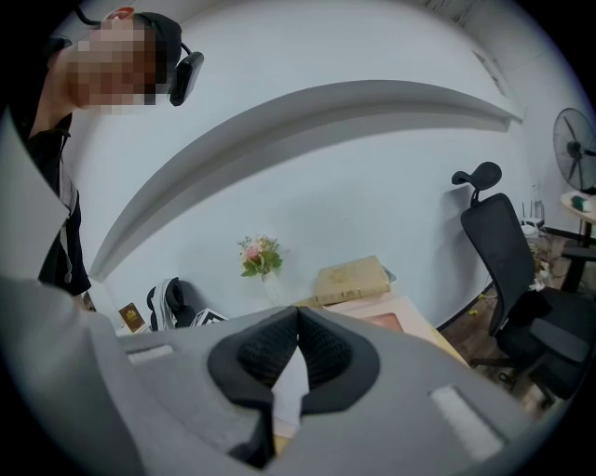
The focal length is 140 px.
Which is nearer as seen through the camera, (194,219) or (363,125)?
(363,125)

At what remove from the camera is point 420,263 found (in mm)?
575

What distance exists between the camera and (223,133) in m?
0.417

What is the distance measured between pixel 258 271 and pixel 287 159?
460 millimetres

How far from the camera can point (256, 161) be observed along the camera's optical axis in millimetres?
537

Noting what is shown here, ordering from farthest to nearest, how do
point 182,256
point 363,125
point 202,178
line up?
point 182,256 → point 202,178 → point 363,125

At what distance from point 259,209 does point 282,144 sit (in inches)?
11.49

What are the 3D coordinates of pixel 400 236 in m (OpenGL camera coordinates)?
(0.467, 0.001, -0.559)

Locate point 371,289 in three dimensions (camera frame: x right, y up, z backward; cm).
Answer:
(20.1, -14.6, -35.1)

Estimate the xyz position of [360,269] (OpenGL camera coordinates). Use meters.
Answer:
(0.209, -0.108, -0.442)

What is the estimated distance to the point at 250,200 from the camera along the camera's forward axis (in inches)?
22.17

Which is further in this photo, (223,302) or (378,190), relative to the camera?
(223,302)

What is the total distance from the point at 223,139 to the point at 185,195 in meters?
0.340

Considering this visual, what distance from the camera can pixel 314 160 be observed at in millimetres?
527

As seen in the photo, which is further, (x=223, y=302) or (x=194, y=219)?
(x=223, y=302)

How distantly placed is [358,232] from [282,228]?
0.321m

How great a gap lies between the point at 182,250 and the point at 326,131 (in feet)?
2.971

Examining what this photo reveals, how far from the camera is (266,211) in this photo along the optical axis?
56.8 cm

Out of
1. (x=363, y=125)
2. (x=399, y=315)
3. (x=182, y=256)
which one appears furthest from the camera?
(x=182, y=256)

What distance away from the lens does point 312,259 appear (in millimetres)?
591

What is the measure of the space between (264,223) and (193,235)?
1.264 feet

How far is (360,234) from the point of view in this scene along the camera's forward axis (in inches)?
22.25

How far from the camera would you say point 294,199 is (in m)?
0.555
